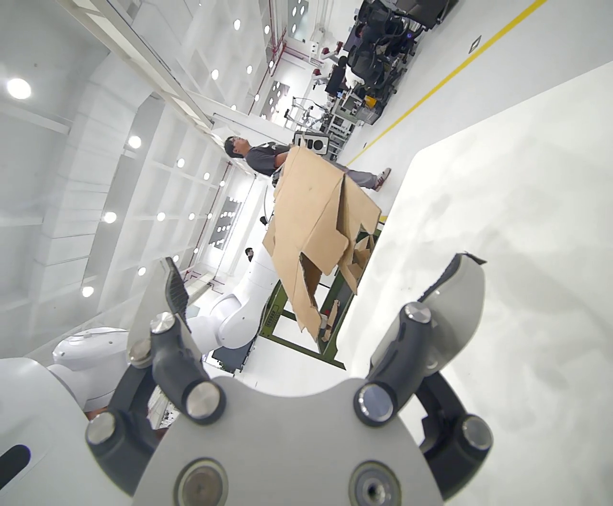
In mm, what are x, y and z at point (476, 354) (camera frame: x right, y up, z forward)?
(214, -138, 263)

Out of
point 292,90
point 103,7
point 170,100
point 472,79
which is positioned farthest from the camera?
point 292,90

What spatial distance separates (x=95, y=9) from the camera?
2077 mm

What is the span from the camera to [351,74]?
2.68 meters

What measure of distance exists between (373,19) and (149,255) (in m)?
5.29

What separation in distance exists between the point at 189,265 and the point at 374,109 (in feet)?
17.71

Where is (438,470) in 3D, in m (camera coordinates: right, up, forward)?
(0.036, -0.061, 0.054)

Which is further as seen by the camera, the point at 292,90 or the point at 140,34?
the point at 292,90

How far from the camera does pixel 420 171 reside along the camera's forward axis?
552 millimetres

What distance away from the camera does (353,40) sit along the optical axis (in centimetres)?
253.7

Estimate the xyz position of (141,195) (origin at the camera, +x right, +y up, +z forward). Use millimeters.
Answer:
(-2868, 823, 4029)

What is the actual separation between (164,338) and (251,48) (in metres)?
6.51

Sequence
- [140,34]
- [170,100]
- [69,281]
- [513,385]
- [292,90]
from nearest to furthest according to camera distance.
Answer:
[513,385] < [140,34] < [69,281] < [170,100] < [292,90]

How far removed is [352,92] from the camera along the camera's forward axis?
2.79 meters

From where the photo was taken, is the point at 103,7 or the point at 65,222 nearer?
the point at 103,7

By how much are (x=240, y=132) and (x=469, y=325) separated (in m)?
4.88

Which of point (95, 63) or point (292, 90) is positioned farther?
point (292, 90)

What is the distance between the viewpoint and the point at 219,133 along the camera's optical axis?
4.39 metres

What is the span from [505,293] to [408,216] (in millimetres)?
299

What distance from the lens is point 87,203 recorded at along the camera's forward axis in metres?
3.28

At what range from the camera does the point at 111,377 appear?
0.39 meters

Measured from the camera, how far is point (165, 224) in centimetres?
483.7

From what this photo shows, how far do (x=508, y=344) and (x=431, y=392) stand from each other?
250mm
